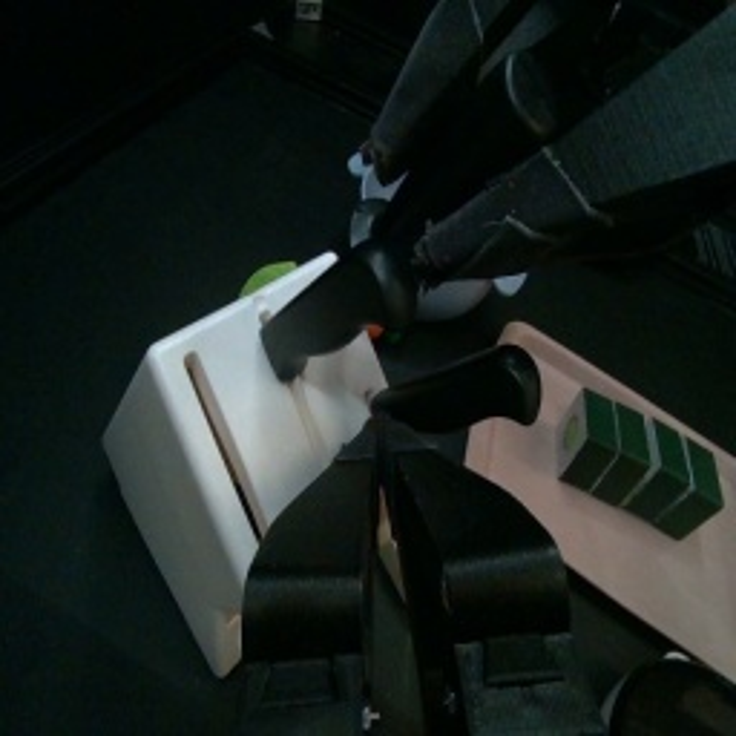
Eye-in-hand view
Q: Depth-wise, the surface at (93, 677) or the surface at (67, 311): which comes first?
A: surface at (93, 677)
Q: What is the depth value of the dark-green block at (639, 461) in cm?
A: 29
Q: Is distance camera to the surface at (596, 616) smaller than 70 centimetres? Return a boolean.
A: True
